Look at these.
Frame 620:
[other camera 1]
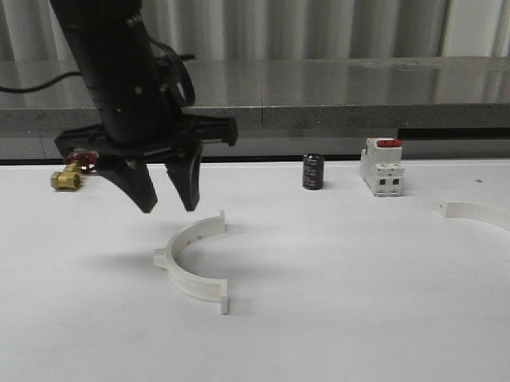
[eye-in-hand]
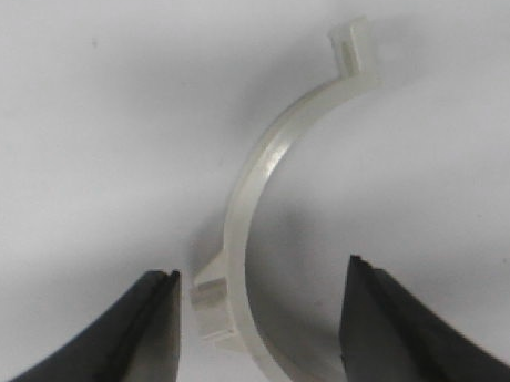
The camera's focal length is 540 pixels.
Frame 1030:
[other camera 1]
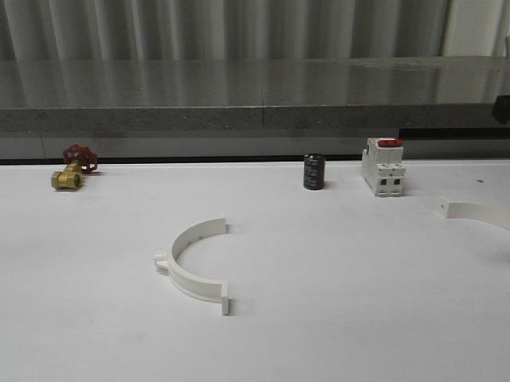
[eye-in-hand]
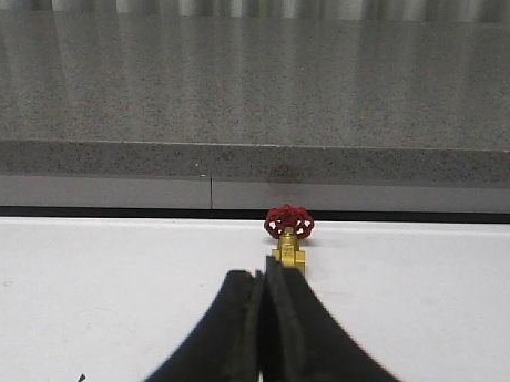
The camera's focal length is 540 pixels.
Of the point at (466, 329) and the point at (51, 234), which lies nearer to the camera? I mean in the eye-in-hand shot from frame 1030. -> the point at (466, 329)
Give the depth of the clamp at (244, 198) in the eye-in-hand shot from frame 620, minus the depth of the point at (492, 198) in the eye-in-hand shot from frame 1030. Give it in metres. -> -0.441 meters
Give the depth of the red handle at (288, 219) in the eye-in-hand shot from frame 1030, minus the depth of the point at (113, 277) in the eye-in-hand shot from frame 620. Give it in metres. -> 0.389 meters
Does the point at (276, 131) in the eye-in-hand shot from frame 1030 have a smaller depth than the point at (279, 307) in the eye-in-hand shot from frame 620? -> no
